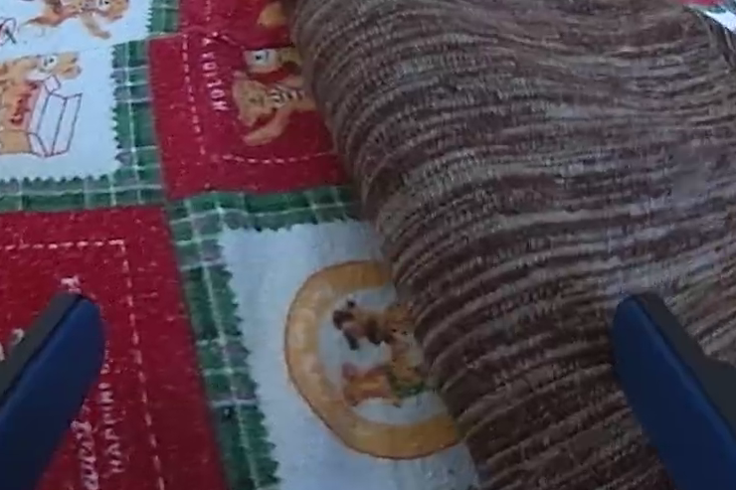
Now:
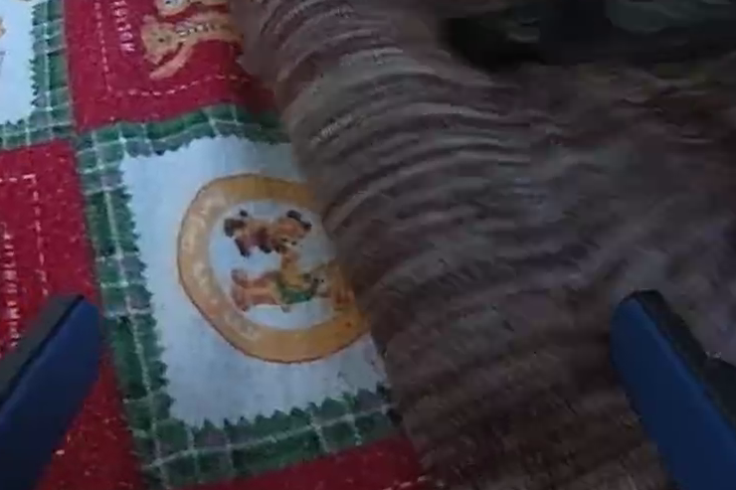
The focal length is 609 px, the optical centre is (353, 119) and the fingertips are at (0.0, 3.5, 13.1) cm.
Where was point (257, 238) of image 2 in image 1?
[366, 329]
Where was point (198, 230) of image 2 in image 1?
[307, 322]
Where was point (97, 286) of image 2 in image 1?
[200, 373]
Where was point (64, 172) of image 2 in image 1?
[157, 243]
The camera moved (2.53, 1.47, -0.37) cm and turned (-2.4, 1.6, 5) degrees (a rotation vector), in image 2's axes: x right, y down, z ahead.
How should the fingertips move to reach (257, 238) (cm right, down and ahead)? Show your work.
Match in image 1: (366, 329)
Lens distortion: small
With the camera's turn undone = (366, 329) rotated by (2.4, -1.6, -5) degrees = (366, 300)
Shift in x = 366 - 257 = 109 px
Pixels from centre = 366 - 353 = 13 px
Depth = (focal length · move right - pixels from centre · move ahead) / shift = (609 · 2.53 - 13 · (-0.37)) / 109 = (1540.77 - (-4.81)) / 109 = 1545.58 / 109 = 14.2 cm
Right of the camera = (x - centre x) · depth / focal length = (257 - 353) · 14.2 / 609 = -2.2 cm
Down from the camera = (y - centre y) · depth / focal length = (238 - 119) · 14.2 / 609 = 2.8 cm
Offset = (right, down, depth) - fingertips = (-2.2, 2.8, 14.2) - (0.0, 3.5, 13.1) = (-2.2, -0.7, 1.1) cm
Between the fingers? maybe
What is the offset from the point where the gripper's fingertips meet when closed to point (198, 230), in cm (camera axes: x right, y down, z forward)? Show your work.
Match in image 1: (307, 322)
Lens distortion: small
With the camera's turn undone = (307, 322) rotated by (2.4, -1.6, -5) degrees = (307, 298)
Shift in x = 307 - 198 = 109 px
Pixels from centre = 307 - 353 = -46 px
Depth = (focal length · move right - pixels from centre · move ahead) / shift = (609 · 2.53 - (-46) · (-0.37)) / 109 = (1540.77 - 17.02) / 109 = 1523.75 / 109 = 14.0 cm
Right of the camera ≈ -3.7 cm
Down from the camera ≈ 2.6 cm
Offset = (right, down, depth) - fingertips = (-3.7, 2.6, 14.0) - (0.0, 3.5, 13.1) = (-3.7, -0.9, 0.9) cm
Between the fingers? maybe
